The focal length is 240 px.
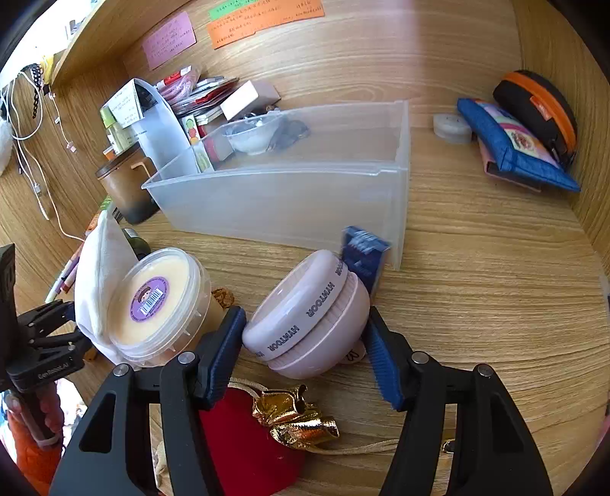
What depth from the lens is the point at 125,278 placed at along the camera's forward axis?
4.53 inches

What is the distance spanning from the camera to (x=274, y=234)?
0.621ft

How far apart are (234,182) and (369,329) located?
0.415 ft

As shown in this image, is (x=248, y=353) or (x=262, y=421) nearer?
(x=262, y=421)

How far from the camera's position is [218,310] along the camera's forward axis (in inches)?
4.53

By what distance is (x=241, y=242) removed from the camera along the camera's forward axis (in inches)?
8.52

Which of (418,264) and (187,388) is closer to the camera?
(187,388)

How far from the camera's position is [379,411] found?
0.319 ft

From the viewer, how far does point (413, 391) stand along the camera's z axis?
6.0cm

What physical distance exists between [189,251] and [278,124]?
189mm

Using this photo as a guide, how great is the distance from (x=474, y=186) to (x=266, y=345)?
0.252 meters

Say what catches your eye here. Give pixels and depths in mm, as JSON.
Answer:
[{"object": "pink round case", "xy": [309, 317], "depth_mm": 85}]

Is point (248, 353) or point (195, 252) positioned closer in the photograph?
point (248, 353)

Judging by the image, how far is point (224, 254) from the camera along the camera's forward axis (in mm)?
211

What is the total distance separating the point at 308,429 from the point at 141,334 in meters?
0.087

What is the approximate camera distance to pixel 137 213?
30.3 cm

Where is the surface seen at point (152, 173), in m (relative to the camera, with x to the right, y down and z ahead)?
(-0.211, -0.114, 0.271)

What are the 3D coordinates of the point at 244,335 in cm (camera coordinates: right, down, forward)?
(-2.4, 3.5, 9.4)
